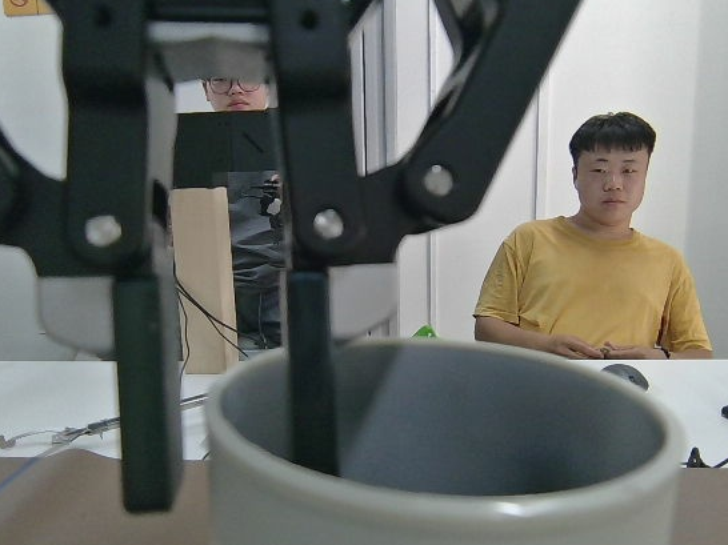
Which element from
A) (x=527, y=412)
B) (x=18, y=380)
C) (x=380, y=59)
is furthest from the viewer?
(x=18, y=380)

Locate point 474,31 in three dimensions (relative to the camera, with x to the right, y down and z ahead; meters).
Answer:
(0.021, -0.045, 0.117)

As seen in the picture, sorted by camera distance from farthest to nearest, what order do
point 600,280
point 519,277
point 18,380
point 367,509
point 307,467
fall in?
point 519,277 > point 600,280 > point 18,380 > point 307,467 > point 367,509

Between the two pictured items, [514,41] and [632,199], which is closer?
[514,41]

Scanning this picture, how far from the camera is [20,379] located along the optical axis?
4.308 feet

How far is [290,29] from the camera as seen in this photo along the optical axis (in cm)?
11.2

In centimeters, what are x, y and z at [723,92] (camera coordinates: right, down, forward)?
(138.4, -69.3, 240.1)

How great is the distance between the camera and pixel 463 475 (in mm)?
151

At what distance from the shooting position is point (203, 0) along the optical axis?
0.372ft

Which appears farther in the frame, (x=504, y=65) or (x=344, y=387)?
(x=344, y=387)

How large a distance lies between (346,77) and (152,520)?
0.571m

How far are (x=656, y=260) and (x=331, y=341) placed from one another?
5.435ft

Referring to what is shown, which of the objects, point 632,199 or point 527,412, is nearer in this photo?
point 527,412

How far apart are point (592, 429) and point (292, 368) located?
6.9cm

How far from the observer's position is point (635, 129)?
1.535 meters

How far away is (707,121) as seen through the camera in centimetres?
242.1

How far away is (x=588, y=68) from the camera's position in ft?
7.915

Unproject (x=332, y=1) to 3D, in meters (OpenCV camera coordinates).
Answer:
(-0.006, -0.049, 0.113)

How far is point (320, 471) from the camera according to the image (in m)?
0.108

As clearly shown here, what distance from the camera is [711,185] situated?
8.061 feet

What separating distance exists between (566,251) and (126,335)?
1603 millimetres

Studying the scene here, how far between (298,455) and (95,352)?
43 mm

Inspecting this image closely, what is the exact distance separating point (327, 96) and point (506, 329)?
1546 mm
